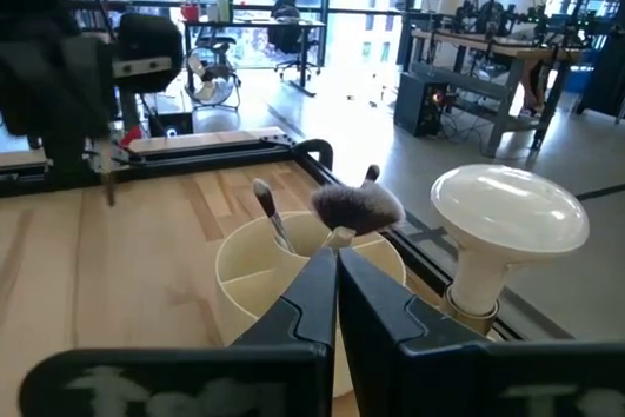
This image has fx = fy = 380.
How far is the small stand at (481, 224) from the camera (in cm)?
23.8
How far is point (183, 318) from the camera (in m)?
0.358
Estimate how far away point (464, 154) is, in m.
2.971
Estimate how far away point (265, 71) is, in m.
4.865
